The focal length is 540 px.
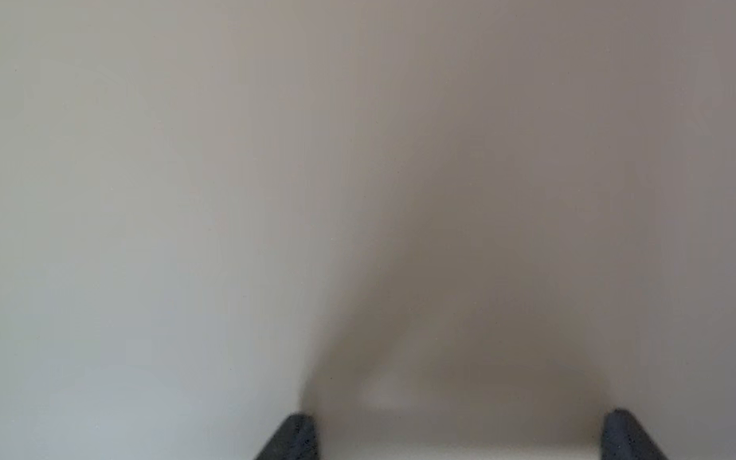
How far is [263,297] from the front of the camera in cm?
9.4

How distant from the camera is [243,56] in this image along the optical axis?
0.08 metres

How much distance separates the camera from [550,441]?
98 mm

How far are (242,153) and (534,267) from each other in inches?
1.93

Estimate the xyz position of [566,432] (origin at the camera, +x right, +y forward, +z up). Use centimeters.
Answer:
(3.6, 9.7, -3.3)

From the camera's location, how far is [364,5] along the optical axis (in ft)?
0.24

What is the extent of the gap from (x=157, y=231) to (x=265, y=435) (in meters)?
0.04

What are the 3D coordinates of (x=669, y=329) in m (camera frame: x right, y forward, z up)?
(0.050, 0.087, -0.015)

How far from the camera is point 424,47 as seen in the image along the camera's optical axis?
0.07 m

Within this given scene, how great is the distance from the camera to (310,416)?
100 mm

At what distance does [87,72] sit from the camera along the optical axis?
0.271ft

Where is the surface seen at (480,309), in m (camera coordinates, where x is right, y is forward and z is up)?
(0.019, 0.090, -0.012)

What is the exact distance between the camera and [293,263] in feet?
0.30

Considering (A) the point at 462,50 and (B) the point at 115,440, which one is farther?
(B) the point at 115,440

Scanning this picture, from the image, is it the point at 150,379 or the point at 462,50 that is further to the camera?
the point at 150,379

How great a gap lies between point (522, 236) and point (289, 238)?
1.47 inches

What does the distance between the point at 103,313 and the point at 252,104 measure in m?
0.04

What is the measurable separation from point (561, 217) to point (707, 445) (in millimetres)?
49

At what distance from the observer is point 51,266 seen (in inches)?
3.79
